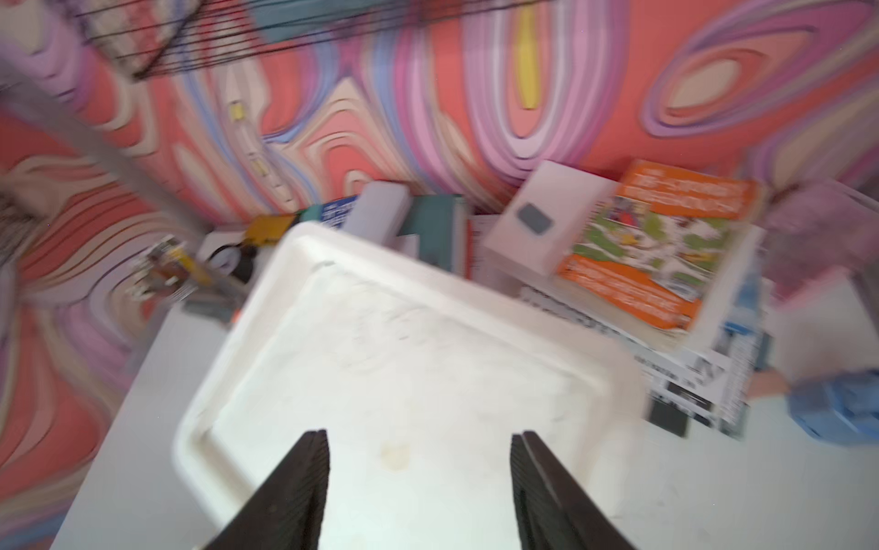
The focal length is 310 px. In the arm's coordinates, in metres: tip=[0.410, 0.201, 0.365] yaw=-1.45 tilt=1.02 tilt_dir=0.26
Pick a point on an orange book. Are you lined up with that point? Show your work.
Orange book: pixel (666, 247)
Spot straight below the gripper: (465, 462)
Gap right in the image ≈ 0.219 m
Gap up in the image ≈ 0.194 m
Image right, in the arm's axes = (cos(yaw), sin(yaw)) = (cos(-1.45), sin(-1.45)) = (0.121, -0.993)
Image up, in the arm's axes = (-sin(yaw), cos(yaw)) = (0.993, 0.121)
Move = gap right × image right + gap up × image up = 0.219 × (0.121, -0.993) + 0.194 × (0.993, 0.121) = (0.219, -0.194) m
Target = tip + move = (0.410, 0.201) + (0.219, -0.194) = (0.629, 0.007) m
Length of the move = √(0.219² + (-0.194)²) = 0.293 m
Lined up (within 0.02 m)? 0.293 ≥ 0.02, so no
